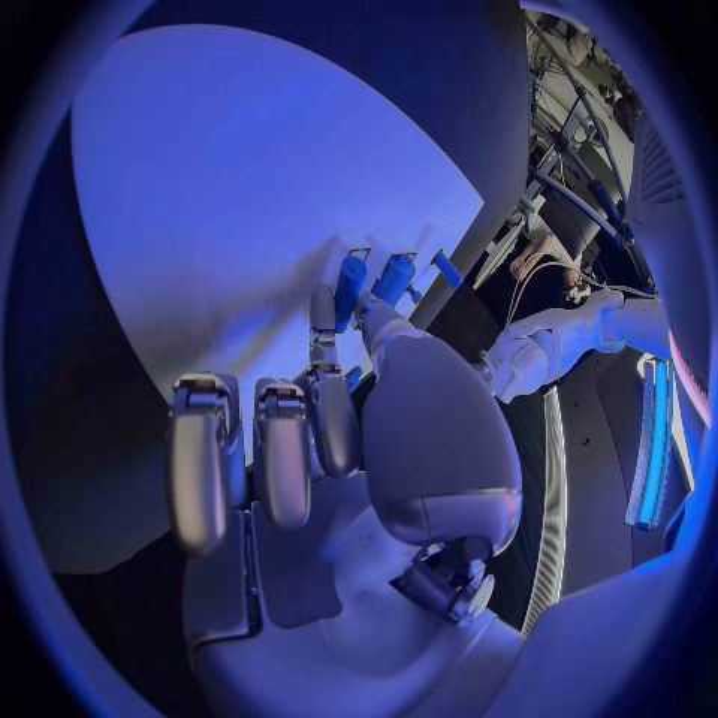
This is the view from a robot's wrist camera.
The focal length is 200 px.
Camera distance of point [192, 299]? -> Around 2.8 inches.
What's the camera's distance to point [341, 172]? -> That's 3.2 inches.
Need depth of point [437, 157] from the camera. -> 4.5 inches, roughly.
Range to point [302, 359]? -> That's 7.5 inches.
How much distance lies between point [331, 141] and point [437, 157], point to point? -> About 3.8 inches.
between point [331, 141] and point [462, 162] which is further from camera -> My answer is point [462, 162].
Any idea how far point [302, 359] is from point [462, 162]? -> Roughly 8.5 inches in a straight line.
